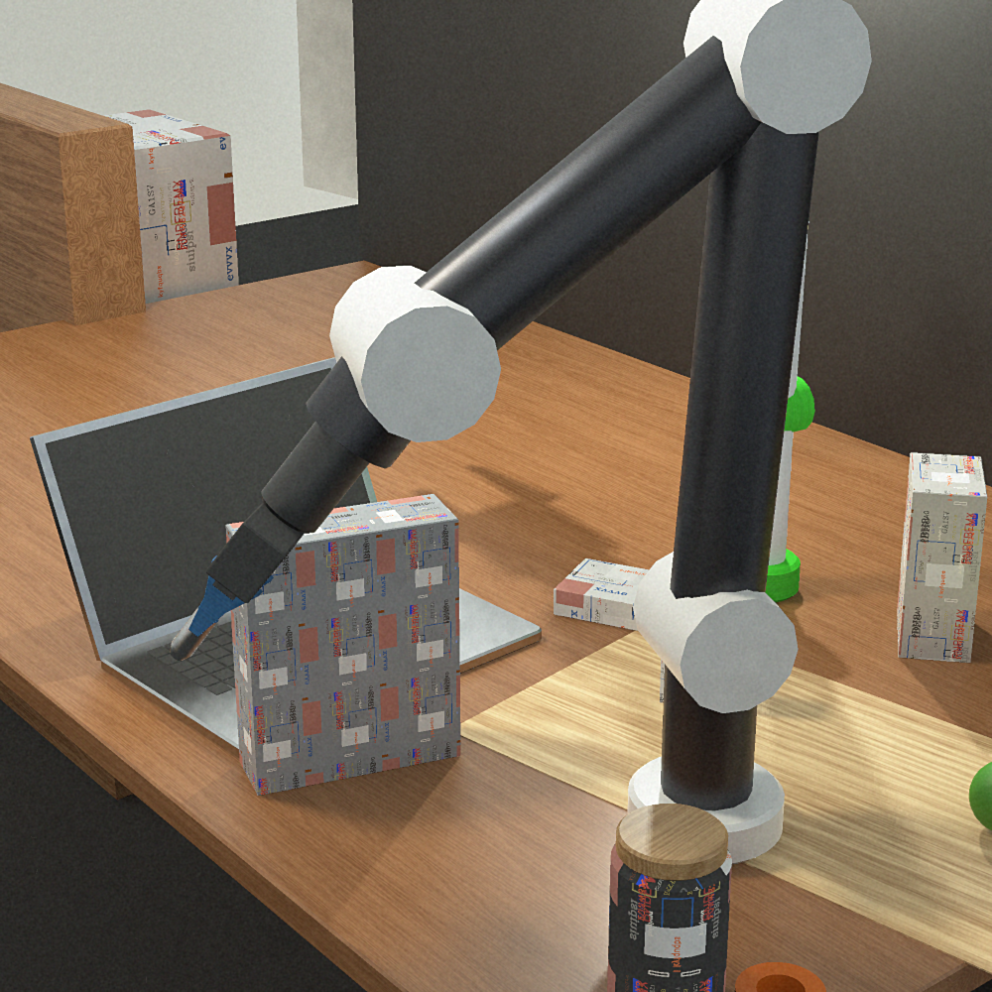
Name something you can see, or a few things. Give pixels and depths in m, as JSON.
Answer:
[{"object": "box", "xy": [352, 649], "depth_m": 1.501}]

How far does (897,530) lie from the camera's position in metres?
2.01

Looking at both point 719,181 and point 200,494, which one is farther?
point 200,494

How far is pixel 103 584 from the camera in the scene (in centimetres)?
172.4

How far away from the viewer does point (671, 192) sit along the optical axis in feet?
4.04

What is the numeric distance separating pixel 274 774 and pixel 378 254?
157.9 cm

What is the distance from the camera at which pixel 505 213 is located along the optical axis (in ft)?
4.04

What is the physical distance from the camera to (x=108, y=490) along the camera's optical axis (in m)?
1.74

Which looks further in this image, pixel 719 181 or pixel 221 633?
pixel 221 633

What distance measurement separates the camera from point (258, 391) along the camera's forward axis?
184.9cm

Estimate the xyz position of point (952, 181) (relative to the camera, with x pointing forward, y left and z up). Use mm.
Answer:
(2066, -493, 340)

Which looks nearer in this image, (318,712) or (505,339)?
(505,339)

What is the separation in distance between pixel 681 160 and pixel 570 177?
0.07 m

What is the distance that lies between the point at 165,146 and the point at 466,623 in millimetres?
1241

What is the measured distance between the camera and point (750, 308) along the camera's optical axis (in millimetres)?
1285

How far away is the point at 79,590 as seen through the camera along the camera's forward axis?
171.0 cm

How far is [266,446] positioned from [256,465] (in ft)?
0.07

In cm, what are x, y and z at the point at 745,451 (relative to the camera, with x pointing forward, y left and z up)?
(132.2, -17.2, 3.0)
